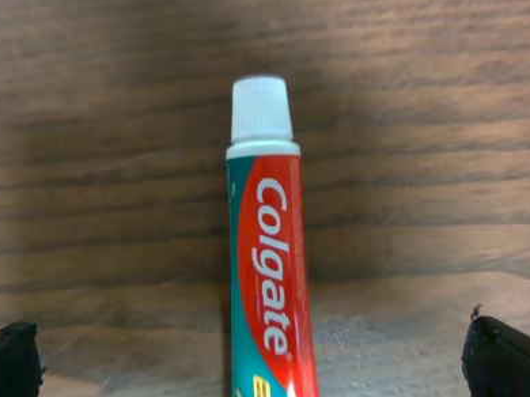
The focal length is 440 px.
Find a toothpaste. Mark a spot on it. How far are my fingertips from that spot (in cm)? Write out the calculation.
Where the fingertips would meet: at (239, 343), depth: about 9.5 cm
Toothpaste: at (275, 385), depth: about 12.0 cm
Forward = object depth - fingertip depth = 12.0 - 9.5 = 2.5 cm
Right of the fingertips: about 0.9 cm
Down from the fingertips: about 2.0 cm
Straight-line distance = sqrt(forward^2 + right^2 + down^2) = sqrt(2.5^2 + 0.9^2 + 2.0^2) = 3.3 cm
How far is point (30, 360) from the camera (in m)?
0.093
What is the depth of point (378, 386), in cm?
13.8
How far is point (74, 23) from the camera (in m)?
0.153
